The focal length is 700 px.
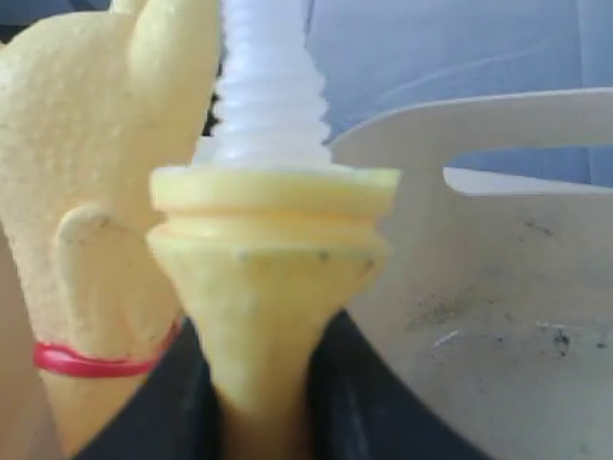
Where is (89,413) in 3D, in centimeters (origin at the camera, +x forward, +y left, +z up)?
(24.0, 7.3, -6.2)

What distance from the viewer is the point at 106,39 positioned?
0.217 meters

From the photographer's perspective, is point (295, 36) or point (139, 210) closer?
point (295, 36)

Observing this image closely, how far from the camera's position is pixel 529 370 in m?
0.344

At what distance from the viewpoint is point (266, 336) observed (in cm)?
9.4

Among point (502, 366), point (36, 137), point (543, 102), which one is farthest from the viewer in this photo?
point (502, 366)

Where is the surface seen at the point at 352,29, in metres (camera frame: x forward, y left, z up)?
(0.553, -0.037, 0.160)

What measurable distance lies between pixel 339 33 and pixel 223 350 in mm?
499

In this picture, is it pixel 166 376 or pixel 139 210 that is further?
pixel 139 210

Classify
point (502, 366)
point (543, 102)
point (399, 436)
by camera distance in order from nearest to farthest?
point (399, 436), point (543, 102), point (502, 366)

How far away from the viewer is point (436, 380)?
35.4 centimetres

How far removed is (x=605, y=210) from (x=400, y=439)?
0.264 metres

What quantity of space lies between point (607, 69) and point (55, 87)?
0.402 m

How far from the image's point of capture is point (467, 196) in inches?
12.40

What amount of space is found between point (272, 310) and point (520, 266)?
0.903ft

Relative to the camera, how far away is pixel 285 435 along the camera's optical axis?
0.320 ft

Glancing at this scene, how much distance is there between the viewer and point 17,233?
0.227 m

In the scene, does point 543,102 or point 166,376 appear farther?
point 543,102

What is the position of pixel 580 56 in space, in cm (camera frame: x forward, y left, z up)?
(48.8, -18.6, 11.9)

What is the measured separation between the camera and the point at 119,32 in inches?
8.65

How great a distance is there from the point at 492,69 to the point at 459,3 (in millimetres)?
64

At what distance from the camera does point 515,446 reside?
32.7 cm

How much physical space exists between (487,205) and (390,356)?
96 mm
